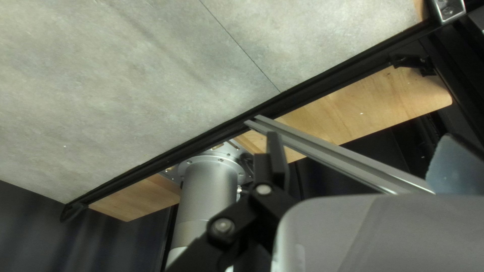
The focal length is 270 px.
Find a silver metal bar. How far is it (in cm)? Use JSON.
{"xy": [327, 151], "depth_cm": 26.8}
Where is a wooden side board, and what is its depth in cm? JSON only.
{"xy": [347, 110], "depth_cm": 36.8}
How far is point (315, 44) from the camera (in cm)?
29.5
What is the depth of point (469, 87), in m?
0.219
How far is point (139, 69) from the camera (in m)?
0.335
